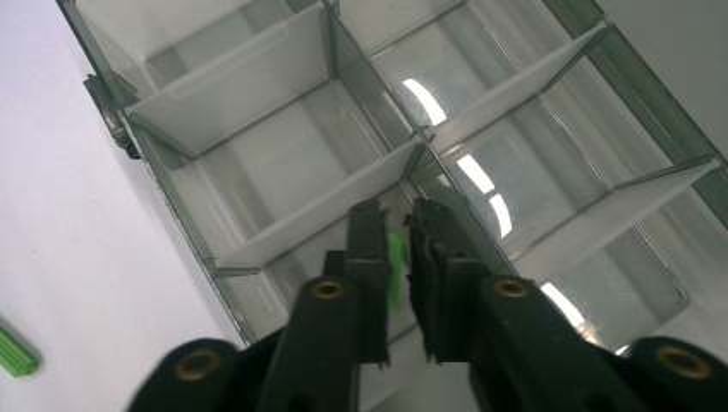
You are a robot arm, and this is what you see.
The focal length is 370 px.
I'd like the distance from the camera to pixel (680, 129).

103 millimeters

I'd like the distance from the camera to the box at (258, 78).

118 millimeters

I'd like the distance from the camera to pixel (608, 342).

130 millimeters

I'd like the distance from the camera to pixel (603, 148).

141 millimeters

